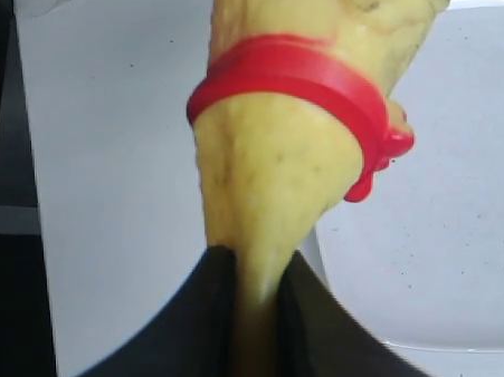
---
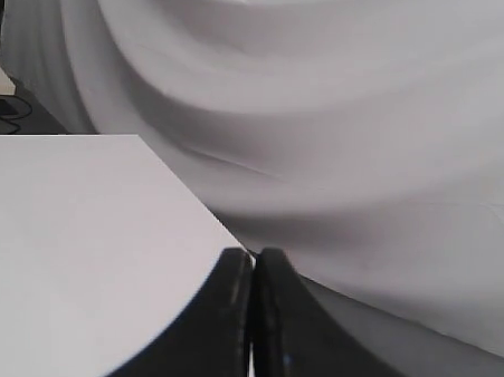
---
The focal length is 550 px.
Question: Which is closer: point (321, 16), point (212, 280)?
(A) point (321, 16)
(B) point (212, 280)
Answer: (B) point (212, 280)

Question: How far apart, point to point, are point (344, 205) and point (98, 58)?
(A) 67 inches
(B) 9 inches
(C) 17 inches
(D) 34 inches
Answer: (D) 34 inches

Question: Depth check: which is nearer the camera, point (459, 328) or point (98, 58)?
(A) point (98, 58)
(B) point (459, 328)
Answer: (B) point (459, 328)

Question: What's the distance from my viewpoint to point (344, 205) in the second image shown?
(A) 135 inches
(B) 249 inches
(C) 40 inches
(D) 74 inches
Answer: (C) 40 inches

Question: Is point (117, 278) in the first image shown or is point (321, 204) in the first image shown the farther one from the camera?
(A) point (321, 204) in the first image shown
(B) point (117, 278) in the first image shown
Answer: (B) point (117, 278) in the first image shown

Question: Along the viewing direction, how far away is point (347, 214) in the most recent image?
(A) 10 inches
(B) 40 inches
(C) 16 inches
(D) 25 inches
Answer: (B) 40 inches

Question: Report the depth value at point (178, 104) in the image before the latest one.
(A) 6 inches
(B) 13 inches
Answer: (B) 13 inches

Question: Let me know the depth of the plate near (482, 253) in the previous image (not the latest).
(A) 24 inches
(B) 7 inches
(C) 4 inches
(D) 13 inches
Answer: (D) 13 inches

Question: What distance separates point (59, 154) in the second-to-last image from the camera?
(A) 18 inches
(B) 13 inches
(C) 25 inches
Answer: (B) 13 inches

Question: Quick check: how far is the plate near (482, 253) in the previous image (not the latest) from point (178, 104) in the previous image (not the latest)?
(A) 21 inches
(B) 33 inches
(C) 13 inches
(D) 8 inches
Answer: (D) 8 inches

